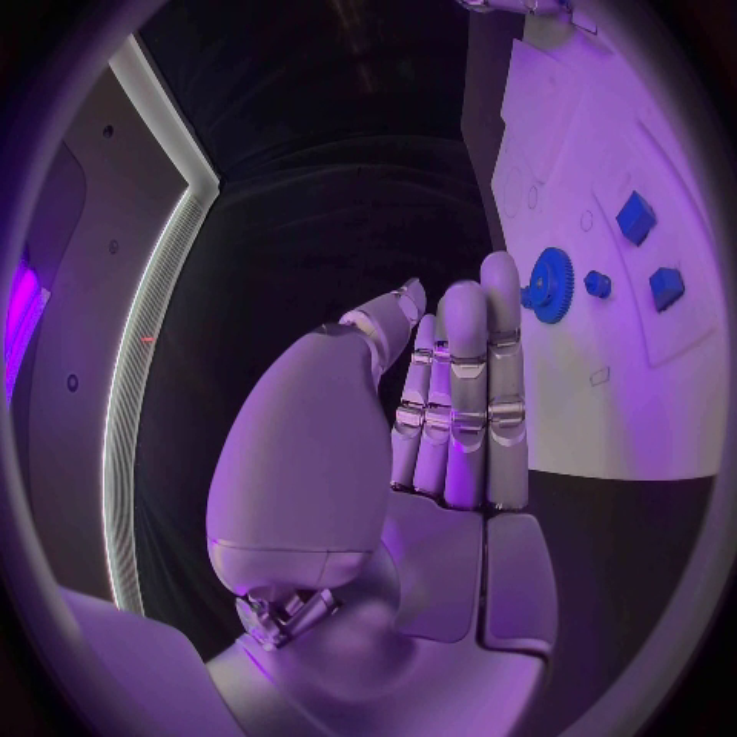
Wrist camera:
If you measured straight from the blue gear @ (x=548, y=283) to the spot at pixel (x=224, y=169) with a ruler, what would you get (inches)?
Somewhere around 87.5 inches.

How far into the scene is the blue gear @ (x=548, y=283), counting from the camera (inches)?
5.6 inches, roughly.

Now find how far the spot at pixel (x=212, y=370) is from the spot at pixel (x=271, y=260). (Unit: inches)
About 17.7 inches.

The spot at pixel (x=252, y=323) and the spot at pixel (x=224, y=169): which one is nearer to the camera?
I'd say the spot at pixel (x=252, y=323).

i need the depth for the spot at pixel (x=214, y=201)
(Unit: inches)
The camera is 46.3 inches from the spot at pixel (x=214, y=201).

